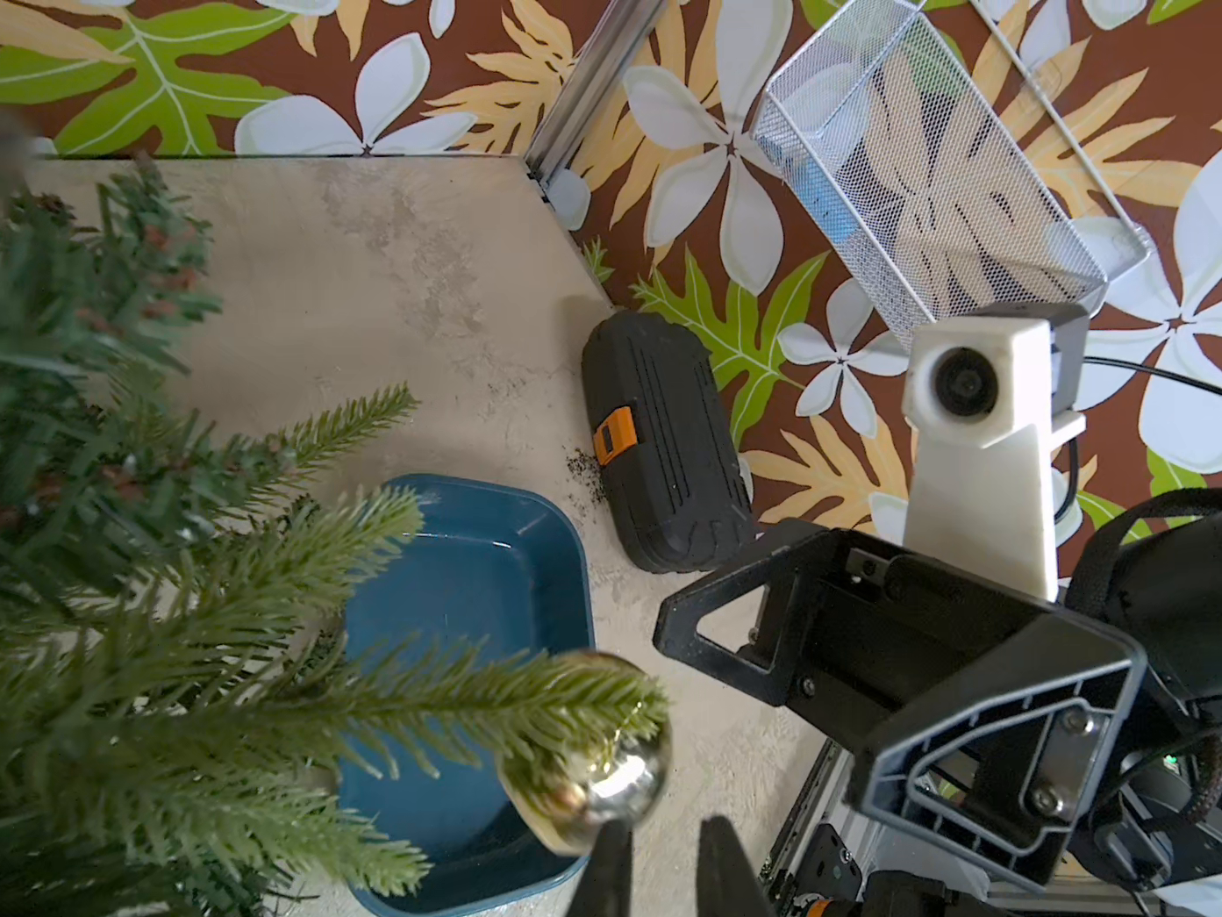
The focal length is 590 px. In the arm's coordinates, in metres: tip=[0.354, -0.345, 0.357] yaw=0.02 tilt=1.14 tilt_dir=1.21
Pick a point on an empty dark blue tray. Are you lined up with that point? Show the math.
Empty dark blue tray: at (465, 563)
Going straight down, the gripper lands at: (277, 886)
Gap right in the picture ≈ 0.066 m
Gap up in the picture ≈ 0.202 m
Picture right, in the arm's axes = (cos(yaw), sin(yaw)) = (cos(0.02), sin(0.02)) = (1.000, 0.020)
Picture up, in the arm's axes = (-sin(yaw), cos(yaw)) = (-0.020, 1.000)
Move = gap right × picture right + gap up × picture up = 0.066 × (1.000, 0.020) + 0.202 × (-0.020, 1.000) = (0.062, 0.203) m
Target = tip + move = (0.354, -0.345) + (0.062, 0.203) = (0.416, -0.142) m
Length of the move = √(0.062² + 0.203²) = 0.212 m
Lined up (within 0.02 m)? 0.212 ≥ 0.02, so no
